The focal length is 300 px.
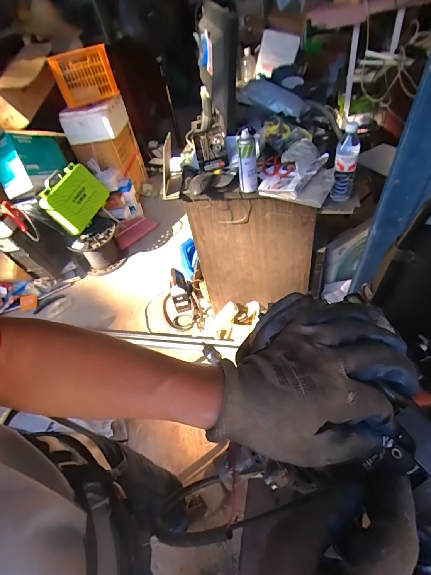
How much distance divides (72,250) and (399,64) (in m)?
2.026

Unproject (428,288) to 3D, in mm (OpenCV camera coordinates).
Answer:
(285, 1, 401)

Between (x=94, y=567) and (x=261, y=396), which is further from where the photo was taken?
(x=94, y=567)

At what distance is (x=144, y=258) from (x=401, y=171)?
1.609m

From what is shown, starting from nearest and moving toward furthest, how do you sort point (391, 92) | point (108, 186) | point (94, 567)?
point (94, 567), point (391, 92), point (108, 186)

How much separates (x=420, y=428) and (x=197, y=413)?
0.159 metres

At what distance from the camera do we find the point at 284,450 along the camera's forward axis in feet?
0.695

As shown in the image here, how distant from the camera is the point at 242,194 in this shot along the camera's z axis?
3.041 ft

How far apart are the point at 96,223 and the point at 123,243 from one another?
24.8cm

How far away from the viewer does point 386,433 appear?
0.228 m

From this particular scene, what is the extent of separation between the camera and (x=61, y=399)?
261mm

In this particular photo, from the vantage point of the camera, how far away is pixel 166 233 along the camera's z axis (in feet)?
6.571

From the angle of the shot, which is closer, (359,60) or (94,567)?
(94,567)

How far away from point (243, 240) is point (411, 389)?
905 millimetres

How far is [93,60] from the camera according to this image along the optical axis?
1.544m

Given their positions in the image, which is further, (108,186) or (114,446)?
(108,186)

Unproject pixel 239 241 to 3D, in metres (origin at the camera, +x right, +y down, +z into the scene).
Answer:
(0.089, -0.170, 1.101)

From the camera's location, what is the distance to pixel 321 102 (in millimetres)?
1199

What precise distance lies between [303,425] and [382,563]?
7.5 centimetres

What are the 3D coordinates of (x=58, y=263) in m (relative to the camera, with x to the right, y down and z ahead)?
(-0.968, -0.146, 1.842)

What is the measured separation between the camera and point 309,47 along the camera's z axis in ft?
7.137

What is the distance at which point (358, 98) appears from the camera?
1.841 metres

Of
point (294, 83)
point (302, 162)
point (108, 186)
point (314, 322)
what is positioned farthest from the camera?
point (108, 186)
